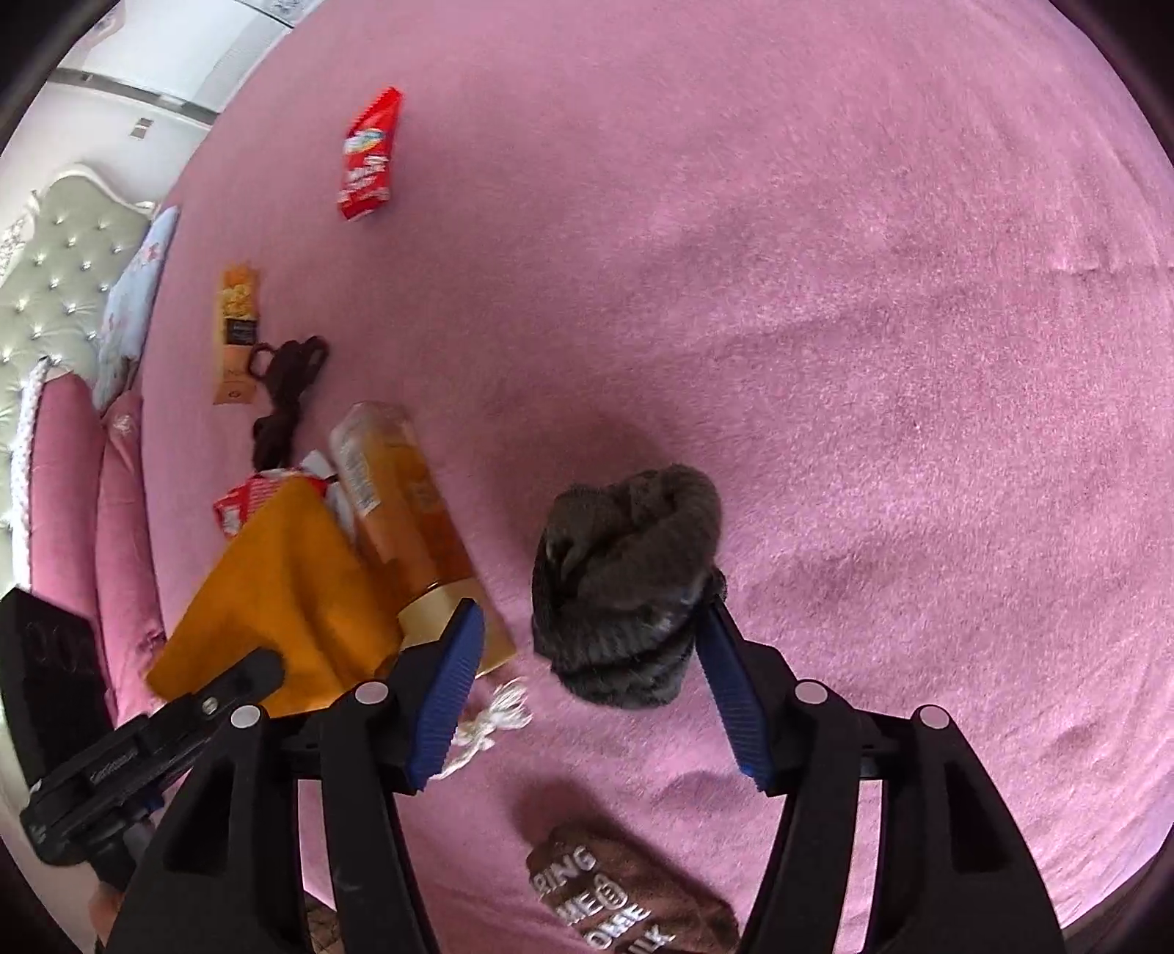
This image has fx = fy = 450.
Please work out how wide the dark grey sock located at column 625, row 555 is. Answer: ~4.2cm
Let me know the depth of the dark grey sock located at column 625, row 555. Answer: ~10.5cm
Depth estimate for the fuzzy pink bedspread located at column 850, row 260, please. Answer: ~11.0cm
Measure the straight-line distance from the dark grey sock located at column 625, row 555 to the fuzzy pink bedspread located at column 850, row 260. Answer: ~11.4cm
